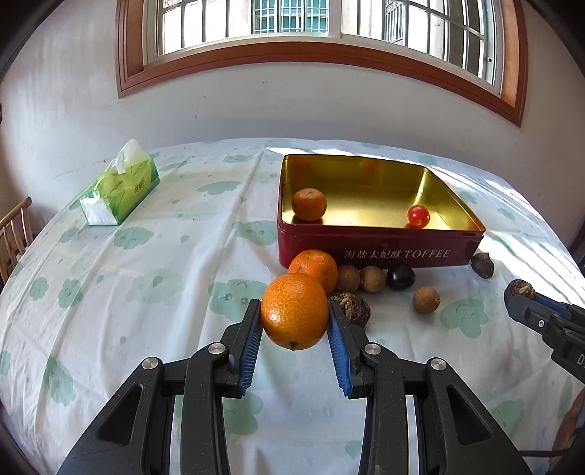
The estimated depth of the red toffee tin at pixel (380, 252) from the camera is 19.5 centimeters.
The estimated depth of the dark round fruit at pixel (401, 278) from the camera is 18.2 centimeters.
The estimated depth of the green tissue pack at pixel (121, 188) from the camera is 25.9 centimeters.
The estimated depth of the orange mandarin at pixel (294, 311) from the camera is 9.5 centimeters.
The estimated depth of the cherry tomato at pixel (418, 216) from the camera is 24.6 centimeters.
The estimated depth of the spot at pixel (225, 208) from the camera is 28.5 centimeters.
